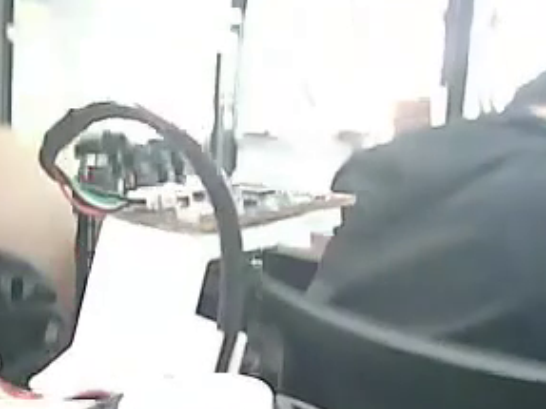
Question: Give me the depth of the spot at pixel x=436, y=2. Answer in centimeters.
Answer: Around 247.8 cm

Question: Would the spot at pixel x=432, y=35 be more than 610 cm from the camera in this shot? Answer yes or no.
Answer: No

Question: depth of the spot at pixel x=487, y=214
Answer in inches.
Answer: Around 26.1 in

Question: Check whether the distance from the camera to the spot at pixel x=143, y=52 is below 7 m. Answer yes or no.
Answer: Yes

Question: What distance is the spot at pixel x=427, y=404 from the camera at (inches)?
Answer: Around 24.5 in

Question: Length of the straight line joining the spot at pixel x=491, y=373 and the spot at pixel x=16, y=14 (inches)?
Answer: Around 92.6 in

